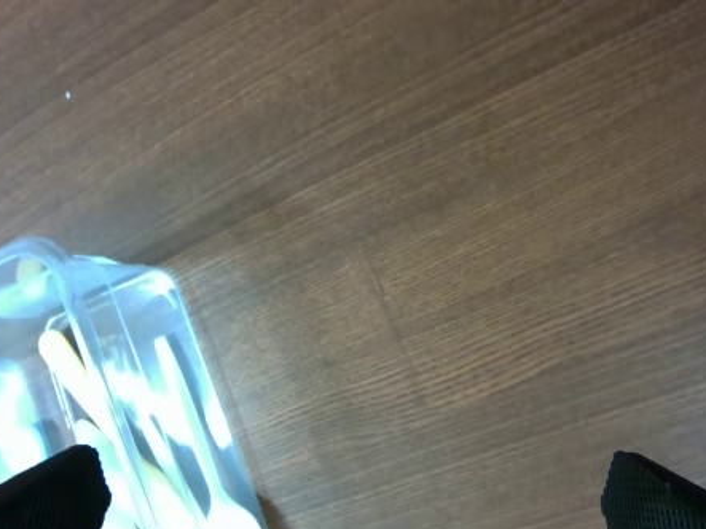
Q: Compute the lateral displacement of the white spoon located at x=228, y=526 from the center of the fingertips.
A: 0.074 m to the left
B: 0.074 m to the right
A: A
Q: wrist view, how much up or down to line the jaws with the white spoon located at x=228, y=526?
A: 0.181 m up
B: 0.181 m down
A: B
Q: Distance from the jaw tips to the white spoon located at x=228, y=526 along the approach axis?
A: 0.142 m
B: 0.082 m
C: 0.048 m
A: A
